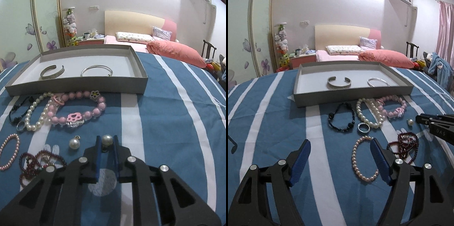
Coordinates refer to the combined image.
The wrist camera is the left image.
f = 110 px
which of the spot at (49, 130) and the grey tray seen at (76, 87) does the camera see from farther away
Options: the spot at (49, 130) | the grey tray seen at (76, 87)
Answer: the grey tray seen at (76, 87)
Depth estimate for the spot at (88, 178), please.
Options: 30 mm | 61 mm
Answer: 61 mm
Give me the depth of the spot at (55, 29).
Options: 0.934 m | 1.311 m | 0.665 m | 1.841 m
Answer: 1.311 m
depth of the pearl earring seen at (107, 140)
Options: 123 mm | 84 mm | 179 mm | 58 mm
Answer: 123 mm
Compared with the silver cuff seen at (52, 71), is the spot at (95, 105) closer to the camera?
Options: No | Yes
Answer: Yes
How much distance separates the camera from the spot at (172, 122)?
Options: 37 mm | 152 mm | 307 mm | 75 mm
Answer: 152 mm
